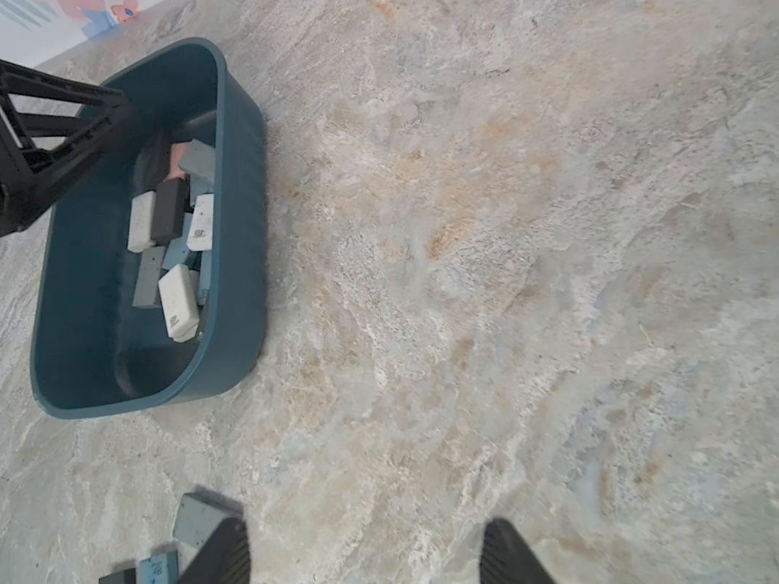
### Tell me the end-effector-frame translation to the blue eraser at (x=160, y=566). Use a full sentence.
The move that takes the tool tip to the blue eraser at (x=160, y=566), in its own frame, is 13.2 cm left, 21.3 cm down and 13.8 cm forward.

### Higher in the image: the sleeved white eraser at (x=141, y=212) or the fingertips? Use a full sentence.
The sleeved white eraser at (x=141, y=212) is higher in the image.

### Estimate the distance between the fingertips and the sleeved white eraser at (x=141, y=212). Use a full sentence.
The straight-line distance between the gripper tips and the sleeved white eraser at (x=141, y=212) is 38.1 cm.

